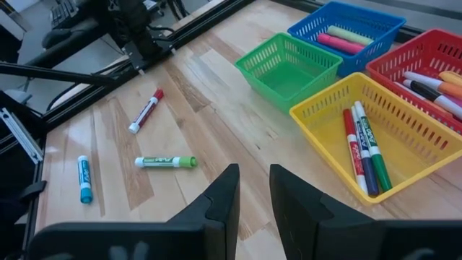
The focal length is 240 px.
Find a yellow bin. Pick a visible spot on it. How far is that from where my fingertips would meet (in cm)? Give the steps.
Where the fingertips would meet: at (254, 171), depth ~ 10.9 cm
Yellow bin: at (419, 144), depth ~ 26.9 cm
Ahead = object depth - fingertip depth = 26.9 - 10.9 = 16.0 cm
Right of the fingertips ~ 20.8 cm
Down from the fingertips ~ -0.3 cm
Distance = sqrt(ahead**2 + right**2 + down**2) = sqrt(16.0**2 + 20.8**2 + (-0.3)**2) = 26.2 cm
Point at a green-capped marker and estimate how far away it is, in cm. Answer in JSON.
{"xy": [178, 162], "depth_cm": 38.2}
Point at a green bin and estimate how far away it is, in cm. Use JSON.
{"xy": [287, 68], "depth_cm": 45.3}
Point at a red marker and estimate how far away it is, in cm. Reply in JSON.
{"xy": [138, 122], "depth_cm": 49.4}
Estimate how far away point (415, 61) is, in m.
0.337
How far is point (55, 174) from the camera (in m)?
0.508
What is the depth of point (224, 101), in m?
0.463
